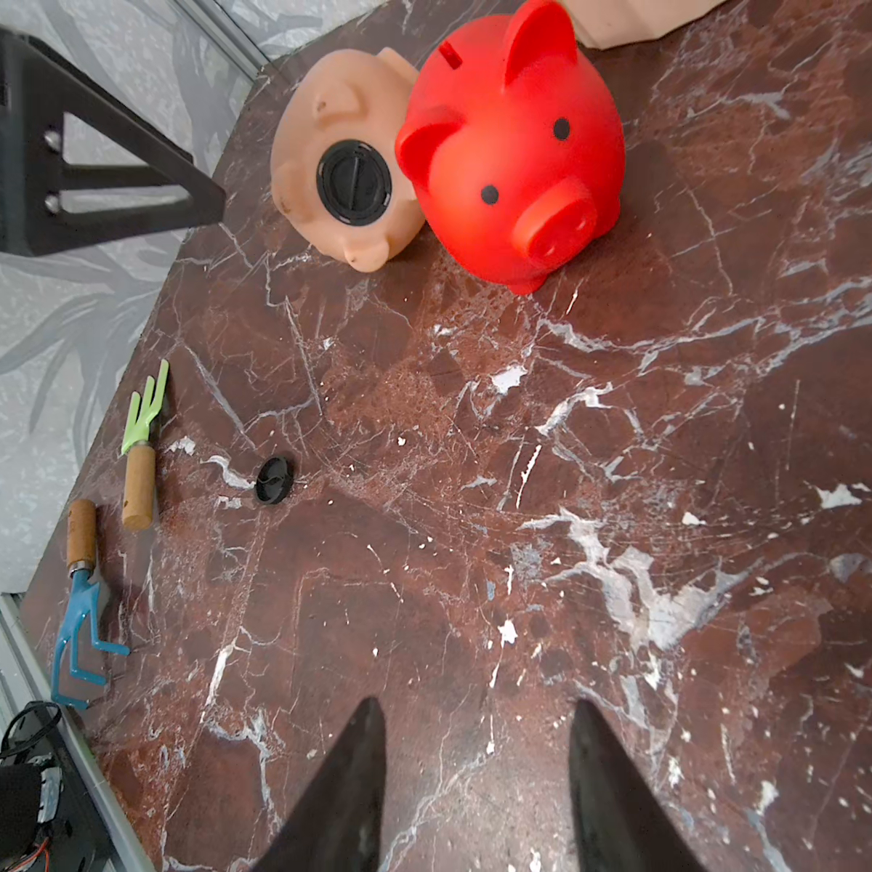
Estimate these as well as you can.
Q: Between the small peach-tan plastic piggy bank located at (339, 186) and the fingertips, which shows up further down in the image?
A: the fingertips
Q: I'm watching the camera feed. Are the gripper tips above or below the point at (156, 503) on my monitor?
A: below
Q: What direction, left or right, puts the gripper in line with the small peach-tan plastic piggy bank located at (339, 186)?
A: left
